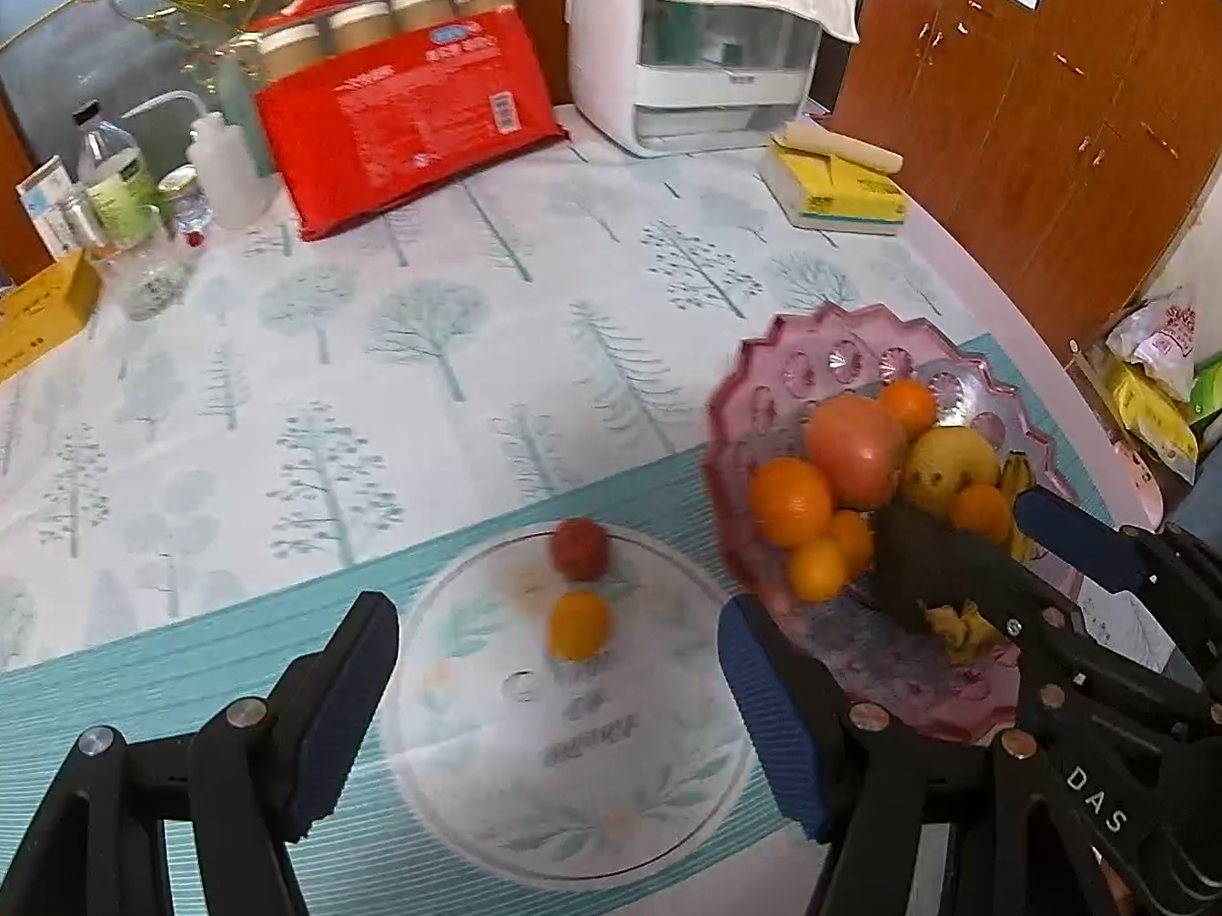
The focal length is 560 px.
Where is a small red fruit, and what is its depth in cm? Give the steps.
Position in the image: (580, 548)
Edges: (580, 518), (580, 582)
Size in pixels = 582 − 518 = 64 px
Physical size ≈ 3.4 cm
Depth = focal length × physical size ÷ size in pixels = 560 × 3.4 ÷ 64 = 29.8 cm
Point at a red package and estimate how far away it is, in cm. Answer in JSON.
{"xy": [409, 116], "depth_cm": 42.5}
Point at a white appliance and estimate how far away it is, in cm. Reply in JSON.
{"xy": [701, 25], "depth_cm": 40.7}
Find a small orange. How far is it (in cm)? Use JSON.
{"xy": [578, 626], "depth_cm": 27.0}
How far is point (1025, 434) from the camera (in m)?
0.29
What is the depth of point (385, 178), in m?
0.45
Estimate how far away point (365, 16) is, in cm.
36.2
